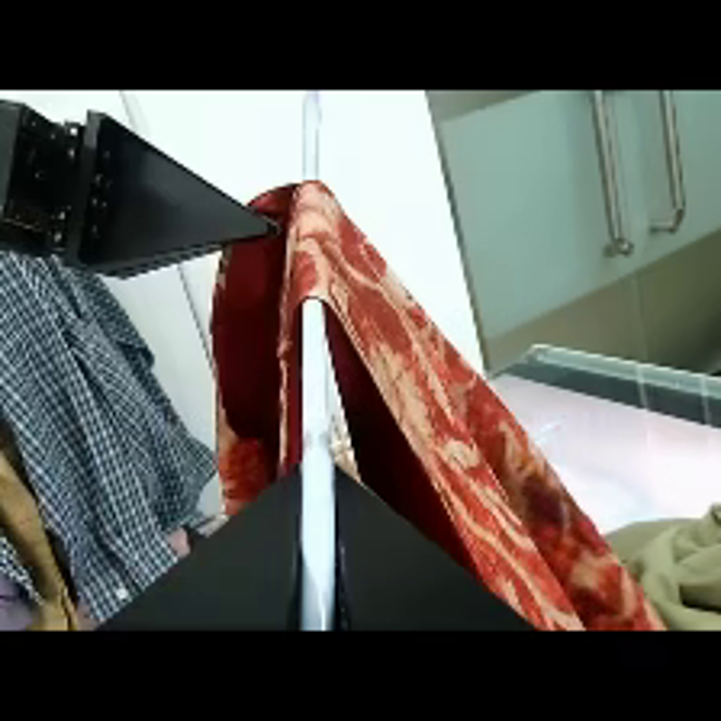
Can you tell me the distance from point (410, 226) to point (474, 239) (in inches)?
18.96

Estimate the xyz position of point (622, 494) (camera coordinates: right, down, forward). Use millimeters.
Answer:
(424, 131, 1012)

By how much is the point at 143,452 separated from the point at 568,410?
2.441 feet

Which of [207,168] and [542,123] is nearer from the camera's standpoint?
[207,168]

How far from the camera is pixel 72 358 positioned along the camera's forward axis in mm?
1030

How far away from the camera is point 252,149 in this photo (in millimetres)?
1493

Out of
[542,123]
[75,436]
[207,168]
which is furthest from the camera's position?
[542,123]

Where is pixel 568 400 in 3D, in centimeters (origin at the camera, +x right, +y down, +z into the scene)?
(46.9, 0.4, 135.7)

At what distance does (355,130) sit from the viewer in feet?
5.425

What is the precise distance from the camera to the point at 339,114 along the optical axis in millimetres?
1630

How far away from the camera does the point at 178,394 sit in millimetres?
1686

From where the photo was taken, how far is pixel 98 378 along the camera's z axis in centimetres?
109.7

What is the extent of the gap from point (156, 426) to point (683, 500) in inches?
32.32

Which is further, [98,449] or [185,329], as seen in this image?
[185,329]

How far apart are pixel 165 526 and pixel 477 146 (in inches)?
57.22

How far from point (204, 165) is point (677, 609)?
1181 mm

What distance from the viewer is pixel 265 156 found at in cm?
151.0

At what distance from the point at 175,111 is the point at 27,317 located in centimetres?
60.6

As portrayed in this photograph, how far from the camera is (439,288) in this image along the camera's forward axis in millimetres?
1844

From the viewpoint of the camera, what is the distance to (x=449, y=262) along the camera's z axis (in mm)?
1845

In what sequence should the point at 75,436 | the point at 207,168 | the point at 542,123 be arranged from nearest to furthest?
the point at 75,436
the point at 207,168
the point at 542,123

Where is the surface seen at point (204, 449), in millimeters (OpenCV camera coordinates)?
(-230, 107, 1569)
